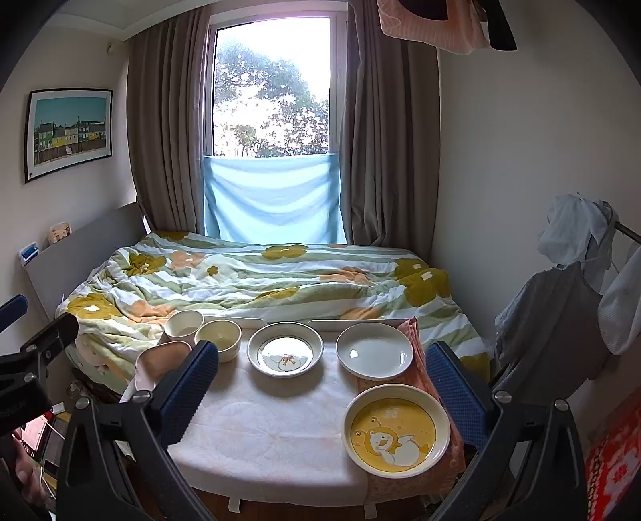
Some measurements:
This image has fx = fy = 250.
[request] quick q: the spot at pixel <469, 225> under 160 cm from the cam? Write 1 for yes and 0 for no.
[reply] 1
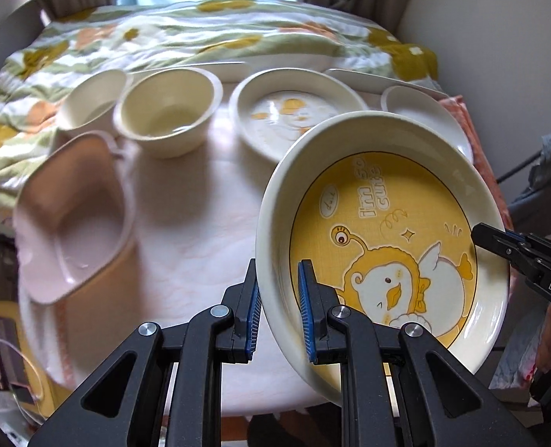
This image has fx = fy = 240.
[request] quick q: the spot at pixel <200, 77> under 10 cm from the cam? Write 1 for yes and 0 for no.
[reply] 0
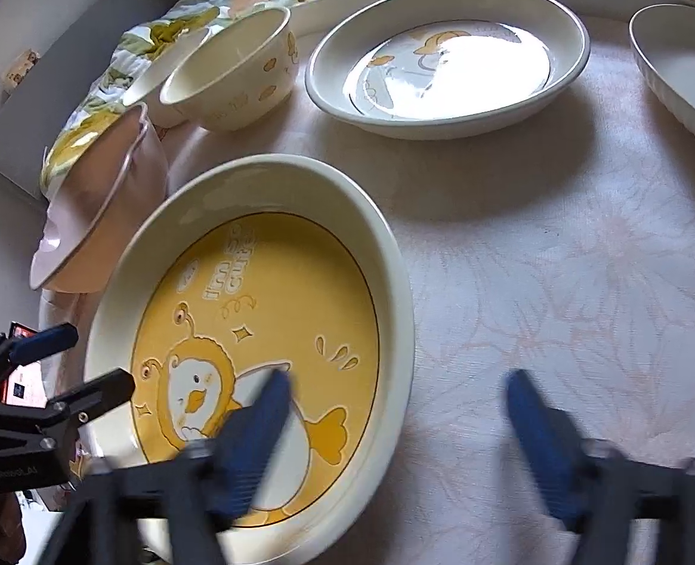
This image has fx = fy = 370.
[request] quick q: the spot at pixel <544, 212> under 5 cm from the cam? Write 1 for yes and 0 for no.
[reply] 0
